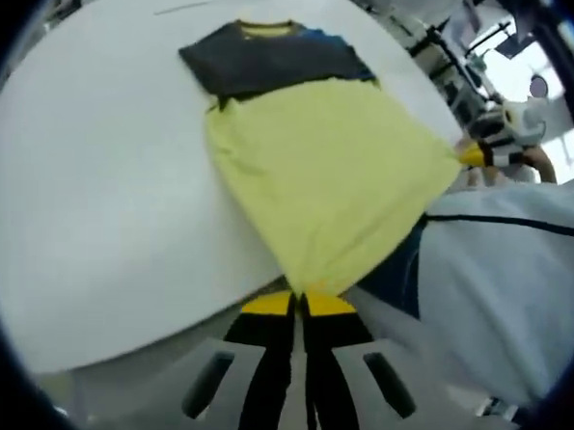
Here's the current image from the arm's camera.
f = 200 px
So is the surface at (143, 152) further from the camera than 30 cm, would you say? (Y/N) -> N
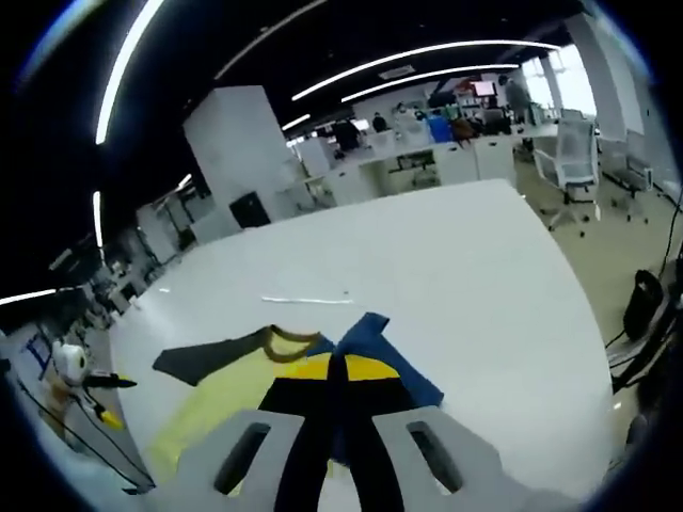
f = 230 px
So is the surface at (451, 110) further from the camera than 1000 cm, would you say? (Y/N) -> N
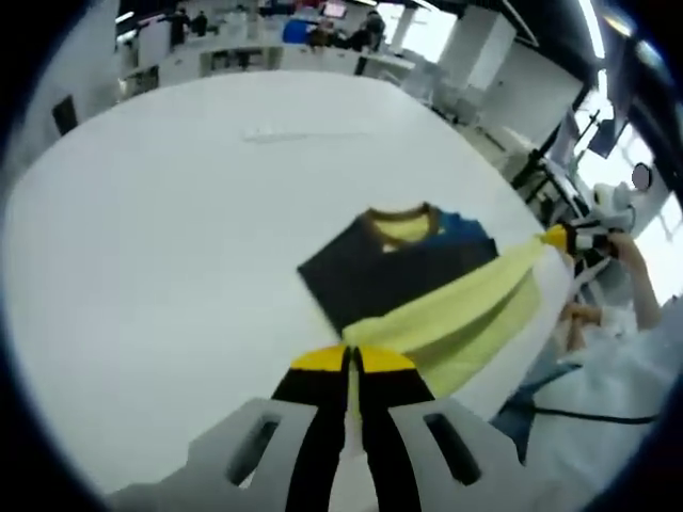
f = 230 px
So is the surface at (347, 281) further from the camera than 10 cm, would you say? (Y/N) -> Y
